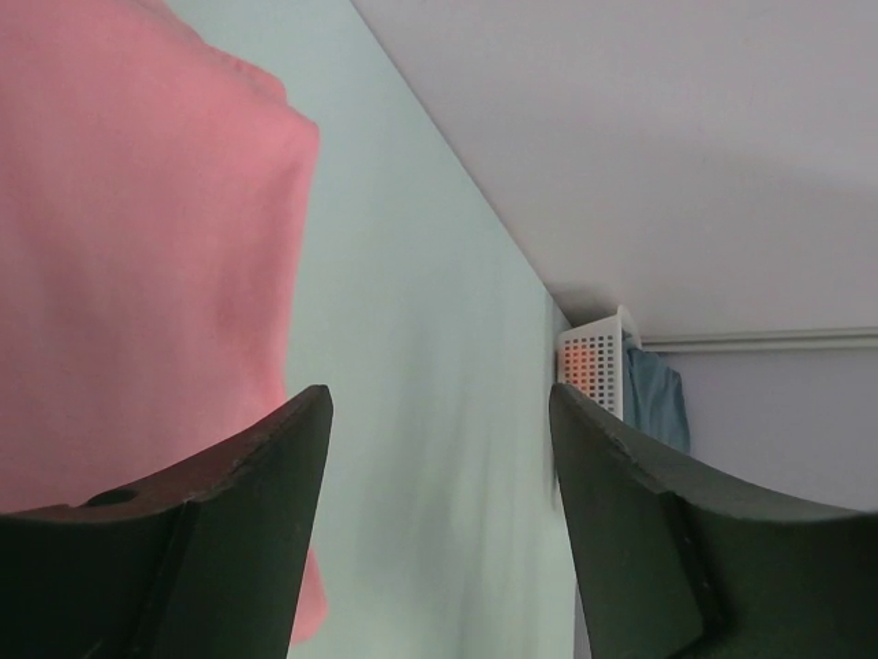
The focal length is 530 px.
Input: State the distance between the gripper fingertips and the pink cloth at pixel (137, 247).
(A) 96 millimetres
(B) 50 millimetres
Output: (A) 96 millimetres
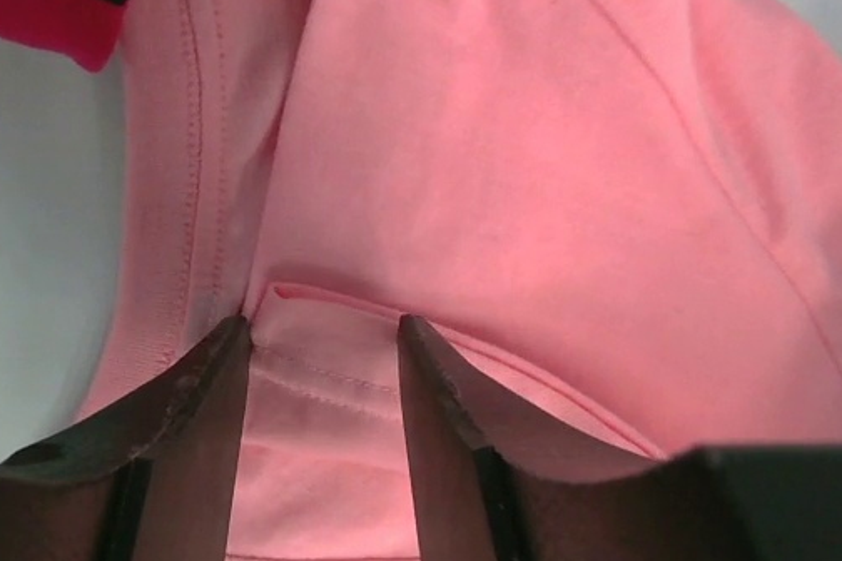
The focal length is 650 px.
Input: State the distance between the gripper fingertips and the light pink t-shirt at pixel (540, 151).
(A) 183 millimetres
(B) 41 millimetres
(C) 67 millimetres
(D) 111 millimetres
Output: (C) 67 millimetres
